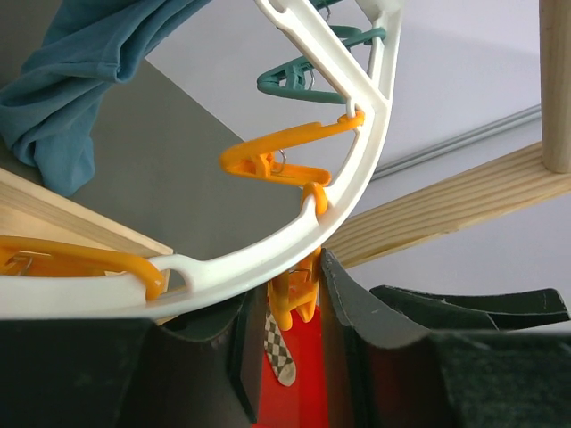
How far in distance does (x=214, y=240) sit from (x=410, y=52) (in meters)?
0.589

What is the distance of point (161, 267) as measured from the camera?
9.1cm

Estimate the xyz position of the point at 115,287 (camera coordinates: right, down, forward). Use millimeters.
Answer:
(-43, 18, 86)

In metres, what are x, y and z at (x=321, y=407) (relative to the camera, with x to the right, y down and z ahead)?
(0.080, 0.489, 0.874)

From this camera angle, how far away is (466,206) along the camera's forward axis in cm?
31.3

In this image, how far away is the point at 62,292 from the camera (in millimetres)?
81

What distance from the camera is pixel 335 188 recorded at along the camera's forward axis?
140mm

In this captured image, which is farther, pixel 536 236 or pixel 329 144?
pixel 329 144

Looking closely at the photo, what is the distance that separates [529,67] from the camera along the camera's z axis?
2.654 feet

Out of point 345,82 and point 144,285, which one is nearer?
point 144,285

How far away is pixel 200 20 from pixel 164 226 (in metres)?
0.400

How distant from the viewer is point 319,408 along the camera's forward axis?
0.864 m

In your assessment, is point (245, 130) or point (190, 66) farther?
point (245, 130)

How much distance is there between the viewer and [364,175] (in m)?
0.149

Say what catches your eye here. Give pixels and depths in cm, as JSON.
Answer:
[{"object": "brown argyle sock", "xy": [279, 351], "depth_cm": 78.6}, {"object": "orange peg", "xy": [290, 303], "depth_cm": 13.9}]

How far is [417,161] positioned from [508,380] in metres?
1.104

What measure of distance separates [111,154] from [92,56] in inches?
11.87

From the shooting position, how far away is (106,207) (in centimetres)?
54.1
